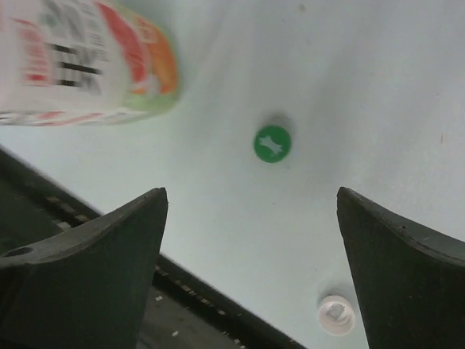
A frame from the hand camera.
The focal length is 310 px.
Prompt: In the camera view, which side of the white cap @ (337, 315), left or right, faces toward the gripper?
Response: left

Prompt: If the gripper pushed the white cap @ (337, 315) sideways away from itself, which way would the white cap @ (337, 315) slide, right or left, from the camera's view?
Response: right

